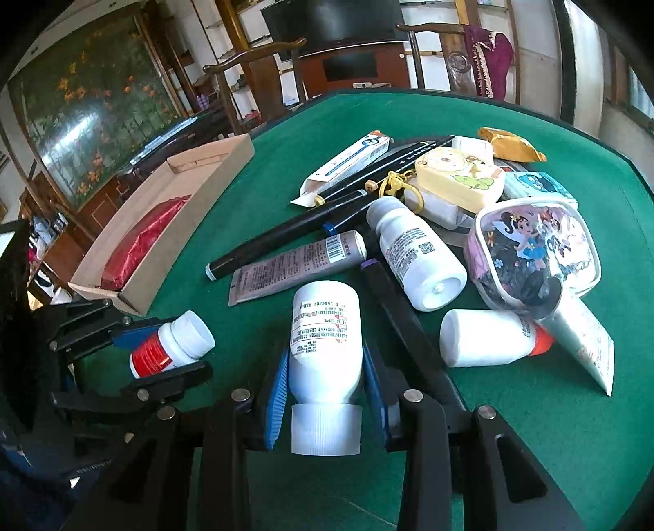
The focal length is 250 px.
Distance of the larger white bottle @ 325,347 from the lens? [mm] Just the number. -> 97
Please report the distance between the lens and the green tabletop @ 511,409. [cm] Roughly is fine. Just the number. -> 9
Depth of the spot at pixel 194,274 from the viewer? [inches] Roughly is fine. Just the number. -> 8
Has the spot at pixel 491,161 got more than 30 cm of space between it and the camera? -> No
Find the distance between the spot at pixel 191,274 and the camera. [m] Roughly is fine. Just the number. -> 0.21
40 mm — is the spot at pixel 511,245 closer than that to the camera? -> No
